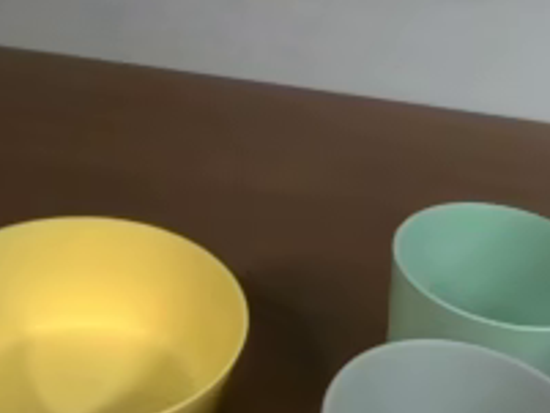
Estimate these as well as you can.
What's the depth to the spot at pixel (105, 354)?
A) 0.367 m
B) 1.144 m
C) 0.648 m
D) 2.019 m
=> A)
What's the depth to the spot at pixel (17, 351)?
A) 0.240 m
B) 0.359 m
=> B)
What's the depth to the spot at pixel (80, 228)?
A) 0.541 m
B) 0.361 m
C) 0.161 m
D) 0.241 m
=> B)
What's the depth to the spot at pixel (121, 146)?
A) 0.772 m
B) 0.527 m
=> B)
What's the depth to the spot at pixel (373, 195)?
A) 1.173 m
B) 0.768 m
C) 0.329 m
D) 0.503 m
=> D)
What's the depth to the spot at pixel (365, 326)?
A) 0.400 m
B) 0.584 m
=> A)
